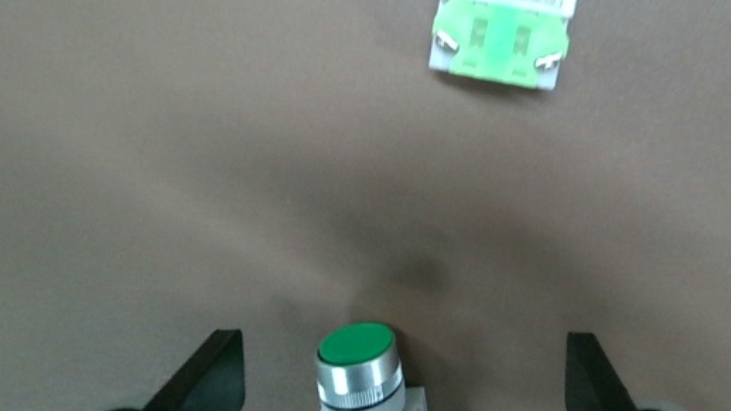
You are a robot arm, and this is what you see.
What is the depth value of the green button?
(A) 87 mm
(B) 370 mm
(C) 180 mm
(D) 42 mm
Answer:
C
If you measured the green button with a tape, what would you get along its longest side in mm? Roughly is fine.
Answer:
24 mm.
